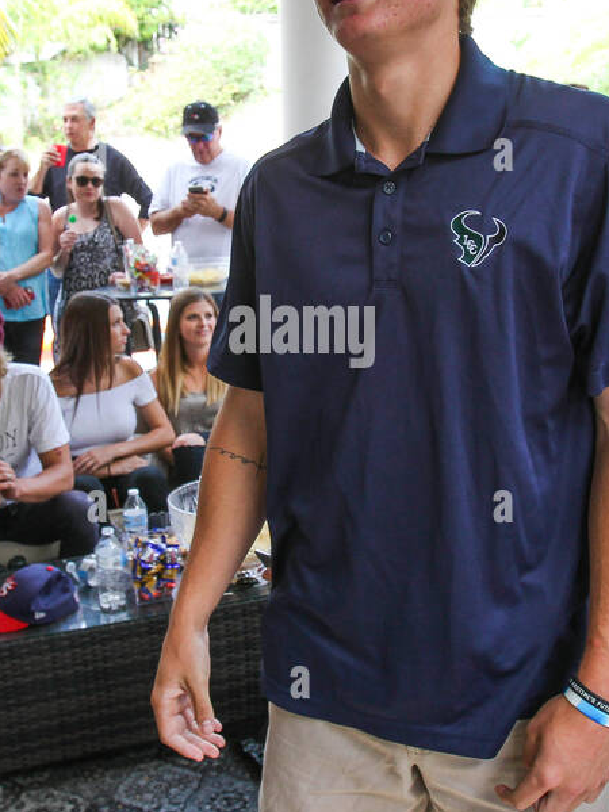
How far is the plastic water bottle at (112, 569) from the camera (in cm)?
298.2
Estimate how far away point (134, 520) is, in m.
3.234
